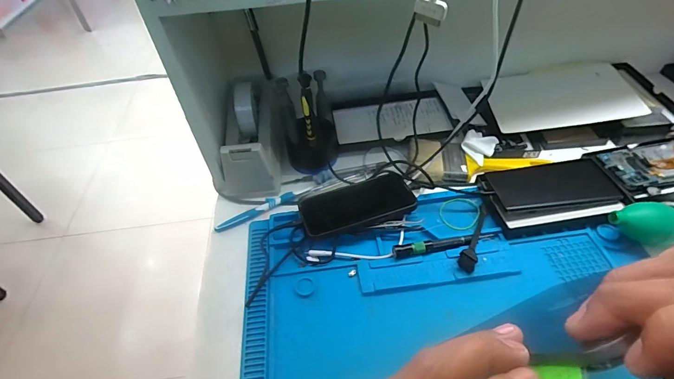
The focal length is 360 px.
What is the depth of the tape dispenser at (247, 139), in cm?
53.7
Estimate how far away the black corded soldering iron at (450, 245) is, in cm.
44.7
